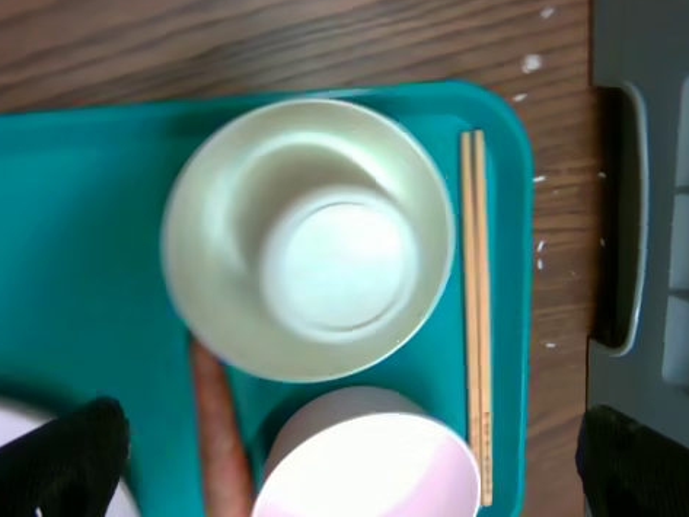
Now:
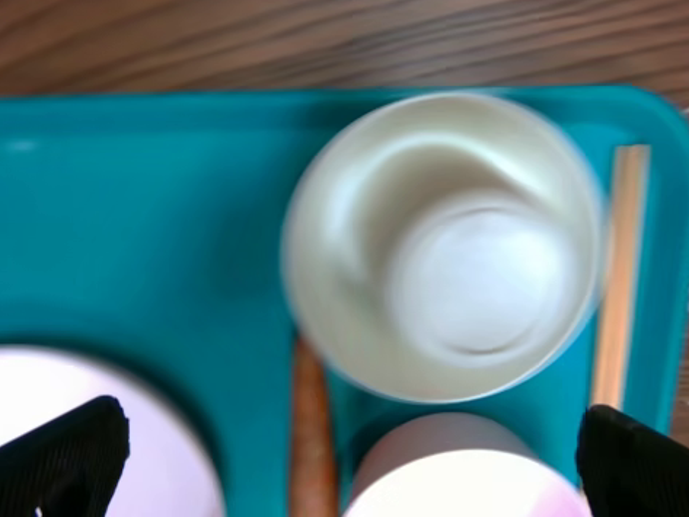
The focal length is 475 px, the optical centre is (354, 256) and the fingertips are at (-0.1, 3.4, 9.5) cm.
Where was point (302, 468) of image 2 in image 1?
[214, 463]
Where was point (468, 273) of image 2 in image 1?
[331, 260]
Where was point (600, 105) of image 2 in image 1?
[440, 98]
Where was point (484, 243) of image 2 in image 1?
[341, 233]
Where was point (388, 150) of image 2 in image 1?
[255, 153]
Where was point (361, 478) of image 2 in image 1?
[270, 461]
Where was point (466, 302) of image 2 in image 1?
[333, 285]
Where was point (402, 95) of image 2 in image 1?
[263, 101]
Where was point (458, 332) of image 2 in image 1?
[328, 313]
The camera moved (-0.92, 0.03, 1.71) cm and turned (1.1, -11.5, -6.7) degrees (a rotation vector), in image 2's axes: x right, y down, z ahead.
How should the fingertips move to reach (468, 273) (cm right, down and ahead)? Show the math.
Same point in image 1: (331, 260)
Lens distortion: small
With the camera's turn undone = (331, 260) rotated by (-1.1, 11.5, 6.7) degrees = (426, 272)
Disparity in x = 426 - 468 = -42 px
Pixels from centre = 426 - 354 = 72 px
Depth = (focal length * move right - pixels from centre * move ahead) / disparity = (475 * (-0.92) - 72 * 1.71) / (-42) = (-437 - 123.12) / (-42) = -560.12 / (-42) = 13.3 cm
Right of the camera = (x - centre x) * depth / focal length = (468 - 354) * 13.3 / 475 = 3.2 cm
Down from the camera = (y - centre y) * depth / focal length = (273 - 256) * 13.3 / 475 = 0.5 cm
Offset = (right, down, depth) - fingertips = (3.2, 0.5, 13.3) - (-0.1, 3.4, 9.5) = (3.3, -2.9, 3.8) cm
Would the fingertips close on that exact spot? no
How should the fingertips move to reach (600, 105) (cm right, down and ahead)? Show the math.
Same point in image 1: (440, 98)
Lens distortion: small
With the camera's turn undone = (440, 98) rotated by (-1.1, 11.5, 6.7) degrees = (561, 116)
Disparity in x = 561 - 600 = -39 px
Pixels from centre = 561 - 354 = 207 px
Depth = (focal length * move right - pixels from centre * move ahead) / disparity = (475 * (-0.92) - 207 * 1.71) / (-39) = (-437 - 353.97) / (-39) = -790.97 / (-39) = 20.3 cm
Right of the camera ~ 10.7 cm
Down from the camera ~ -6.5 cm
Offset = (right, down, depth) - fingertips = (10.7, -6.5, 20.3) - (-0.1, 3.4, 9.5) = (10.8, -9.9, 10.8) cm
Would the fingertips close on that exact spot? no
